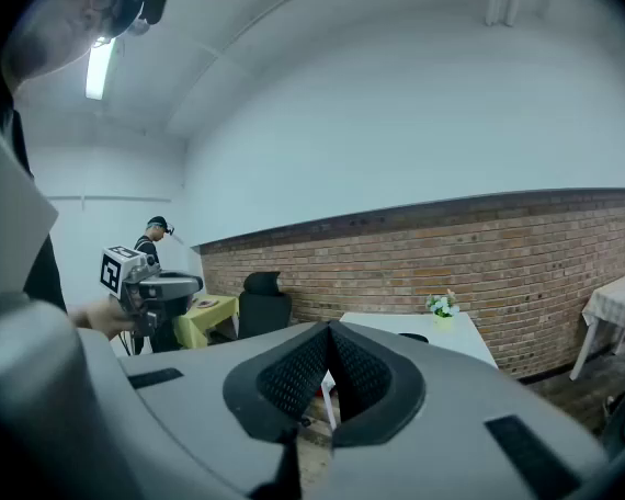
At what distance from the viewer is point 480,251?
2.225 feet

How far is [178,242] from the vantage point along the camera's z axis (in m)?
2.115

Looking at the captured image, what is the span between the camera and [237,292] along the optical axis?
185.1 cm

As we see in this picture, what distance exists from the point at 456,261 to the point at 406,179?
1.860 feet

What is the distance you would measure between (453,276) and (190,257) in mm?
3028

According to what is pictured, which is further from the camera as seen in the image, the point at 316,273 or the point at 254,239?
the point at 254,239

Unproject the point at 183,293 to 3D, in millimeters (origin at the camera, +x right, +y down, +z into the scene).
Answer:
(-215, 73, 240)

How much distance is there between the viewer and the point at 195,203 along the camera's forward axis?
195.8cm

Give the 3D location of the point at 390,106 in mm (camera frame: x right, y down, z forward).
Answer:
(440, -837, 708)

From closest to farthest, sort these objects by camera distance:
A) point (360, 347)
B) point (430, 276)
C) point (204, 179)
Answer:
point (360, 347) < point (430, 276) < point (204, 179)

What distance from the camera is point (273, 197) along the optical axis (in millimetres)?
1221

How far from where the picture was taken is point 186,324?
128.5cm

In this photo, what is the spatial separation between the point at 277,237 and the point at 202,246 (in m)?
1.553

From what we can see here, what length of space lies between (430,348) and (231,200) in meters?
1.749

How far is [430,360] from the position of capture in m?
0.050

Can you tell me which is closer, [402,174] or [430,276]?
[402,174]

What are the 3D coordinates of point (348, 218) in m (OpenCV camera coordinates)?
(0.239, -0.211, 1.085)

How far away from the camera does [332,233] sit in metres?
1.156

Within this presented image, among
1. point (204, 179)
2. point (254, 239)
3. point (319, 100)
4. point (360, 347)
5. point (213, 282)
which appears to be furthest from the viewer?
point (213, 282)

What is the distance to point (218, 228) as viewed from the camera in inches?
65.81

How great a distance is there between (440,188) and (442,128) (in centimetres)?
34.0

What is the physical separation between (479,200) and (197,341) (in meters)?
2.348

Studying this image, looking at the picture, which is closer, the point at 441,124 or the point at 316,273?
the point at 441,124
